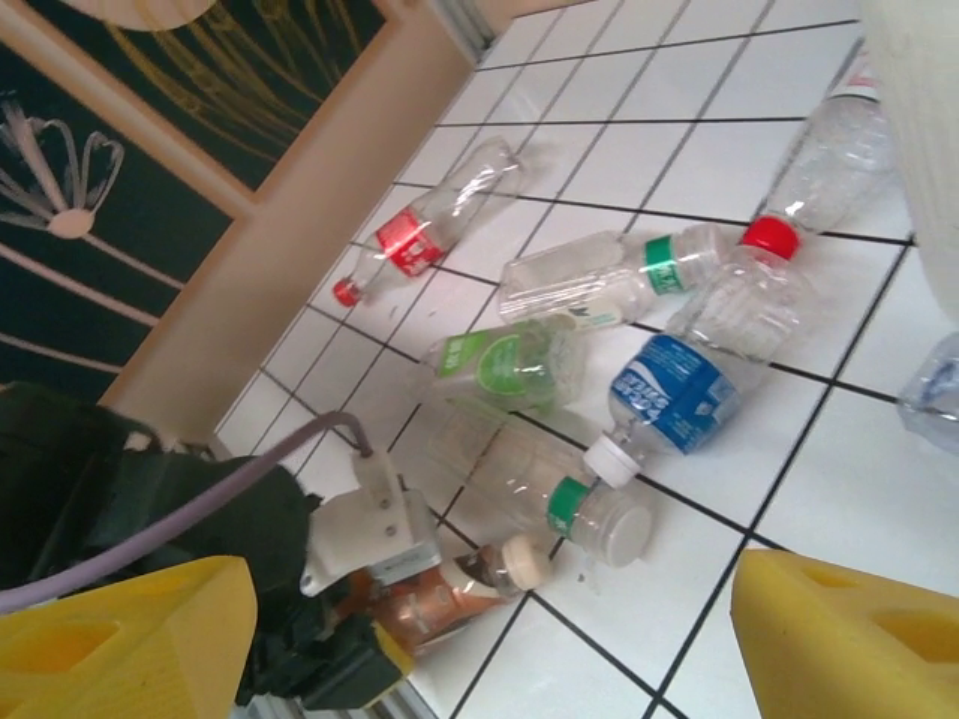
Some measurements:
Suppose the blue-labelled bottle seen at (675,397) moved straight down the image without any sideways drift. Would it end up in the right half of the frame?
yes
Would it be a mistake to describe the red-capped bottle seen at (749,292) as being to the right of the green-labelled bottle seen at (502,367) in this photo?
no
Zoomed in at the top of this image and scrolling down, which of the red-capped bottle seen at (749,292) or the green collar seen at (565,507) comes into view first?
the red-capped bottle
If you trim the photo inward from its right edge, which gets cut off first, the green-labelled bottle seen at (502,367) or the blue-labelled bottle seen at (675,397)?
the blue-labelled bottle
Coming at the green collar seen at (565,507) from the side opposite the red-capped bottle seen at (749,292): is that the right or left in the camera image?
left
